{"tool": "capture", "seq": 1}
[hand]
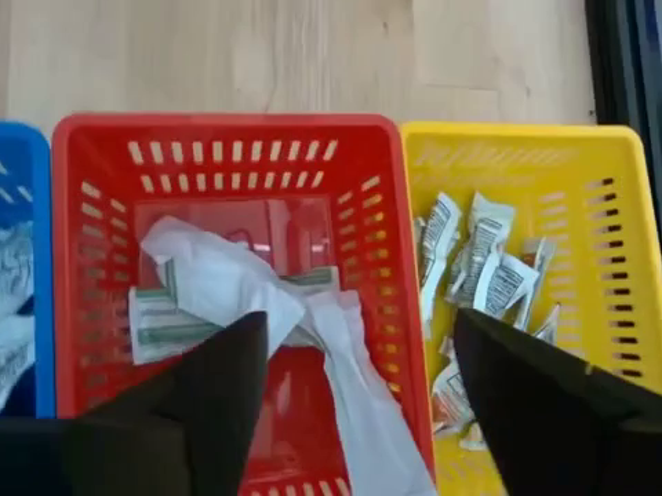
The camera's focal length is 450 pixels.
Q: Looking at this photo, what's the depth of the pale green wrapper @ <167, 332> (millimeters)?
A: Approximately 177mm.
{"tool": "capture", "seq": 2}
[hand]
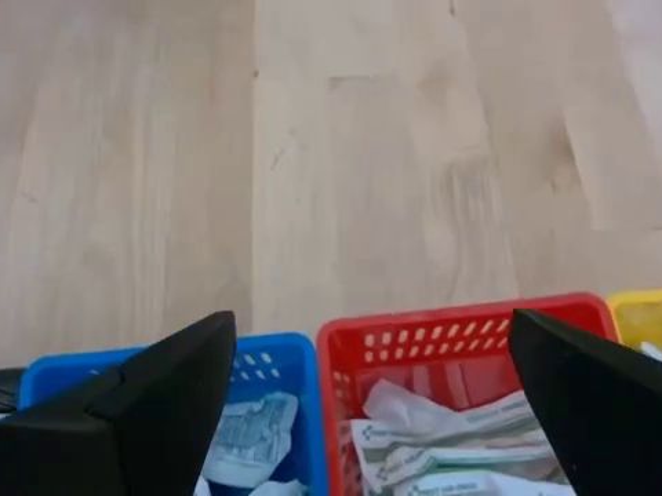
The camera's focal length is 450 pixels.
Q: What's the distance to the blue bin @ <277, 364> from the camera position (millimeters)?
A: 192mm.
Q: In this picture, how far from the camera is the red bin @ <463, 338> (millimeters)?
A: I'd say 196mm.
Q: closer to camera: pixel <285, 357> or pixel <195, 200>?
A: That's pixel <285, 357>.
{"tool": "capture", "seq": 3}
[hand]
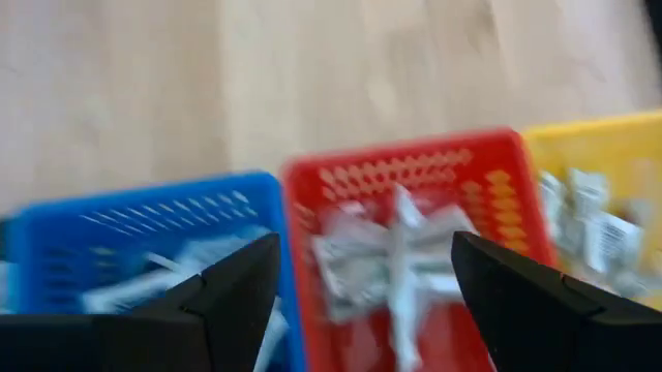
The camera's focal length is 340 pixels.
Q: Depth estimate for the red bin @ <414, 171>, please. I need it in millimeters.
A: Approximately 176mm.
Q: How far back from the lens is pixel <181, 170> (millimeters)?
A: Maybe 203mm.
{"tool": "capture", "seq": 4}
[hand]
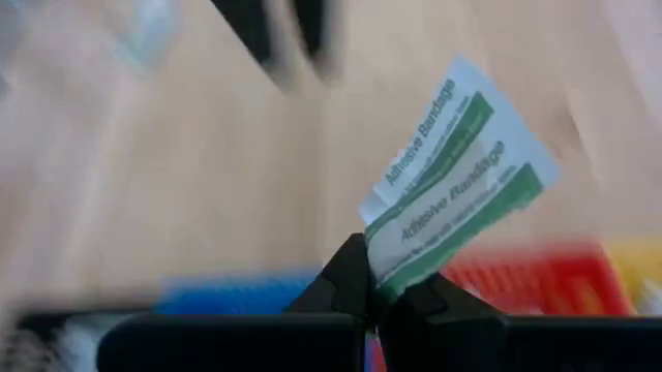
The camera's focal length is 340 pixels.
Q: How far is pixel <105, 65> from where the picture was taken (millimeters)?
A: It's about 393mm away.
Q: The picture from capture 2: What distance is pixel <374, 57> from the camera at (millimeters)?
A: Approximately 288mm.
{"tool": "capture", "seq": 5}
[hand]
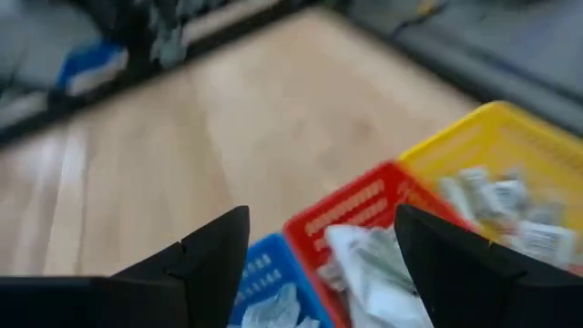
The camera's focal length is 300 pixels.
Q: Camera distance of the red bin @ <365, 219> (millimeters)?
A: That's 268mm.
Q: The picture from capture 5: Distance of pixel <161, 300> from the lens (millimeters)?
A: Pixel <161, 300> sits about 50mm away.
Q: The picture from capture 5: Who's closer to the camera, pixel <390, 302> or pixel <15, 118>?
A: The nearer one is pixel <390, 302>.
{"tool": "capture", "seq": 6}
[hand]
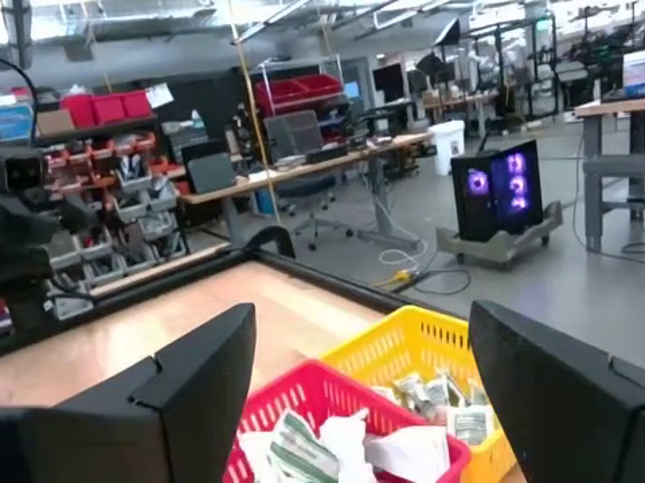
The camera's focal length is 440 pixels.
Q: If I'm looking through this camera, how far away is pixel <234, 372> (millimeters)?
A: Pixel <234, 372> sits about 86mm away.
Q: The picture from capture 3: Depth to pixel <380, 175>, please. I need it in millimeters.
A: It's about 174mm away.
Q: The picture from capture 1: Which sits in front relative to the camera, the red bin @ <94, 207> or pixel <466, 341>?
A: Pixel <466, 341> is in front.
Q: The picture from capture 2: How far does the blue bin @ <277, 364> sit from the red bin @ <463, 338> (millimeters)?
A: Somewhere around 82mm.
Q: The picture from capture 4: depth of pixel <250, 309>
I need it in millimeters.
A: Close to 185mm.
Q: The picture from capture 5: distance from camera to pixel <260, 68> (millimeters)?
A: The camera is 512mm from pixel <260, 68>.
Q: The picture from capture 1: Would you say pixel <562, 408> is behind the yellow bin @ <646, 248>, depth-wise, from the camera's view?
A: no
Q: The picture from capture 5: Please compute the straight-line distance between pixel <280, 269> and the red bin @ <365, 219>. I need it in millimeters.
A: Roughly 88mm.
